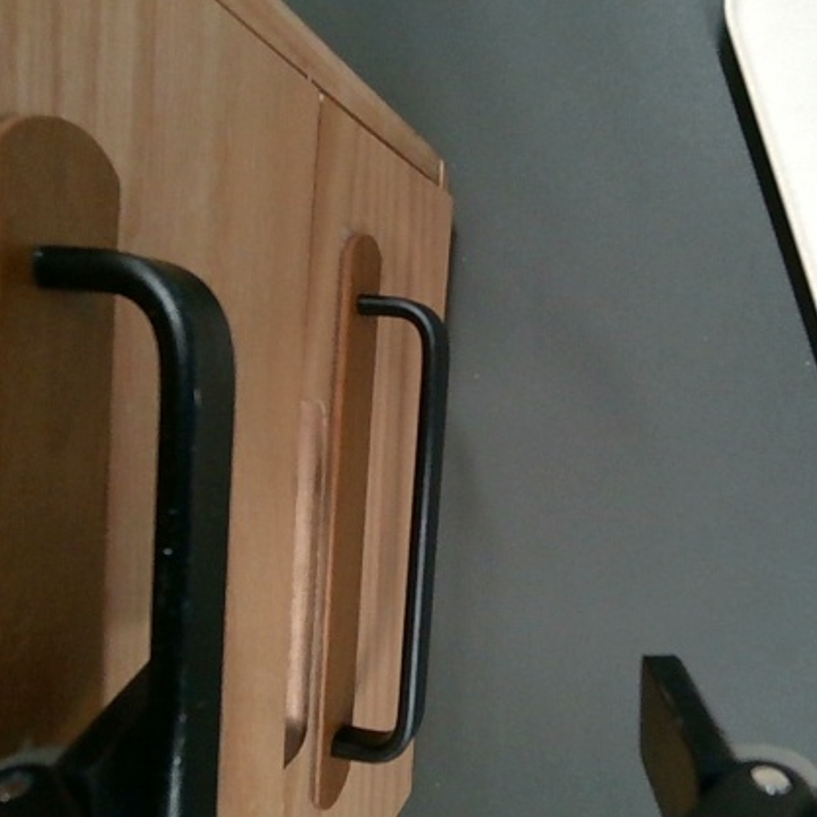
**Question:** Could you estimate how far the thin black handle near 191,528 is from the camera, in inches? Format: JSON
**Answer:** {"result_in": 4.8}

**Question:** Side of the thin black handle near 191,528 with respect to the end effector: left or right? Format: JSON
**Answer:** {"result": "left"}

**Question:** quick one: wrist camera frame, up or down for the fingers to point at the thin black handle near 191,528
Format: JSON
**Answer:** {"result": "up"}

